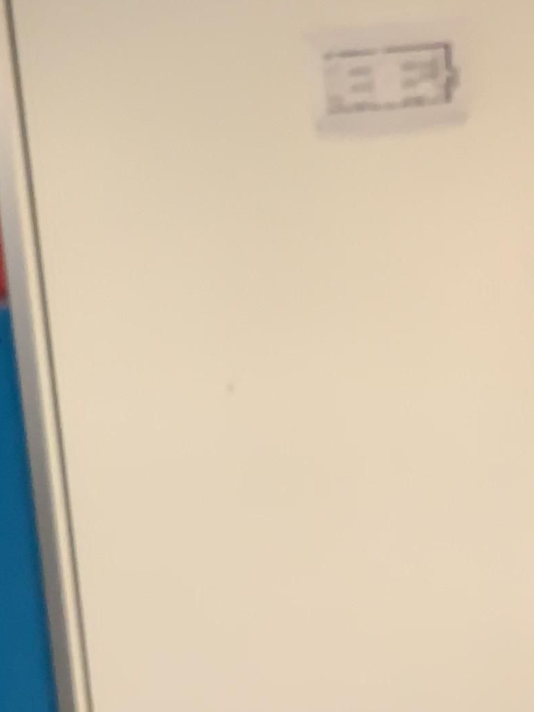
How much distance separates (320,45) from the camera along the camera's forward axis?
85.3 inches

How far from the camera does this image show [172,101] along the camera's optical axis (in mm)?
2135

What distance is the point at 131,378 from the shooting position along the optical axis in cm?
219

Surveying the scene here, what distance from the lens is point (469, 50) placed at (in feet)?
7.24

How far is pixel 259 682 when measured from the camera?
2328 millimetres

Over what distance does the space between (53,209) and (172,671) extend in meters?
0.98

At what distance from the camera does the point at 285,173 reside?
2193 mm

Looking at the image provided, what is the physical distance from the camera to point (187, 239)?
2.18 meters

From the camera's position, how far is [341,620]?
234 centimetres

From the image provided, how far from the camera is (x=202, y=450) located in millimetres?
2240

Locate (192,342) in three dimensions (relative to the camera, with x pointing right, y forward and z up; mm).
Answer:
(-147, 2206, 26)

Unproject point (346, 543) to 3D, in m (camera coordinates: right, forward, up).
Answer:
(0.16, 2.32, -0.39)

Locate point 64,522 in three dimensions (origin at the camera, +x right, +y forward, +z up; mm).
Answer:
(-406, 2206, -334)
